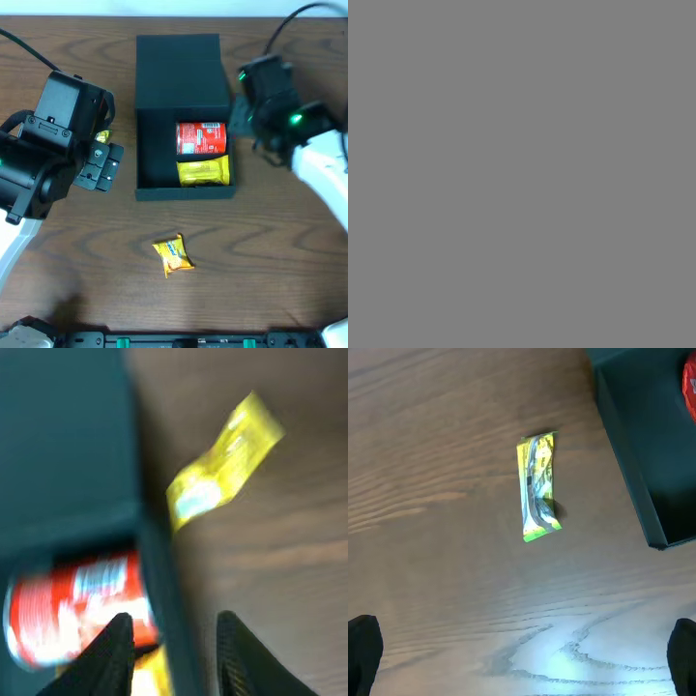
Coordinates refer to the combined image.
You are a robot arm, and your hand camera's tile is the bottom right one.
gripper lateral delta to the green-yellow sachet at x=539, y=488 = Right: 0.8 inches
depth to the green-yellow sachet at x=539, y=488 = 14.0 inches
